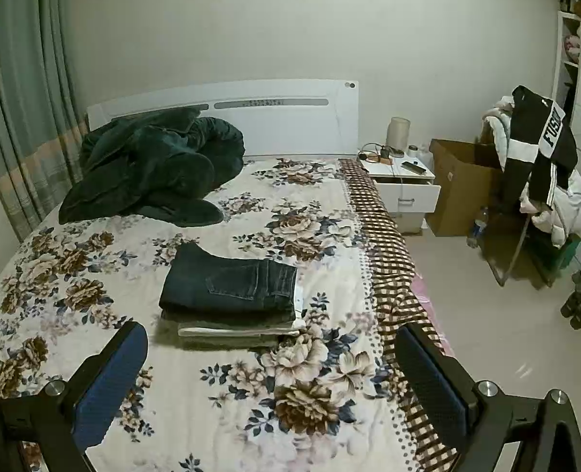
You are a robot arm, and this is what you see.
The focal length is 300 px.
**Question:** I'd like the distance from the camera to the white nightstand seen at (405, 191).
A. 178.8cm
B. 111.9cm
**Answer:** A

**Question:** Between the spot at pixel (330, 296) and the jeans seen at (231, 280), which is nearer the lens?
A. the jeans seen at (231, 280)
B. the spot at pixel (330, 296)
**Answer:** A

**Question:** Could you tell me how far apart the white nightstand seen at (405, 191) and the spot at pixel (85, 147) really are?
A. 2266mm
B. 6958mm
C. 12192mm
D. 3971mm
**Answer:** A

